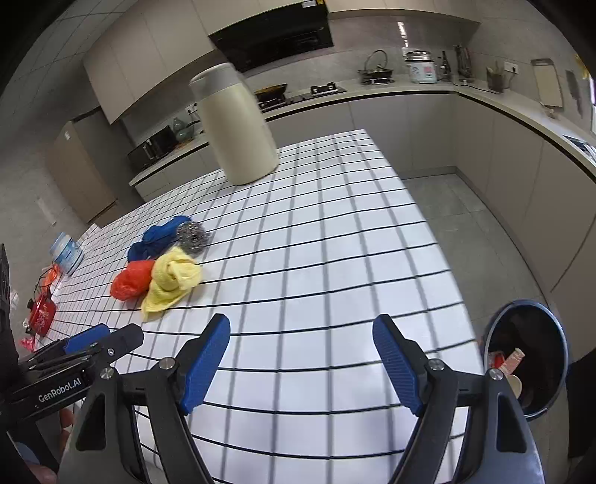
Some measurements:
### Checking: how far is the surface at [196, 204] from my camera right now?
18.8 inches

### Checking: how far is the surface at [442, 93] from my camera right now?
43.8 inches

### Checking: how far is the surface at [386, 139] from my camera right now?
58.3 inches

### Checking: how far is the surface at [352, 119] from my camera right now?
54.6 inches

### Checking: how far is the surface at [481, 257] from my camera right now?
41.5 inches

### Checking: how far is the surface at [184, 166] from my camera right now?
65.6 inches

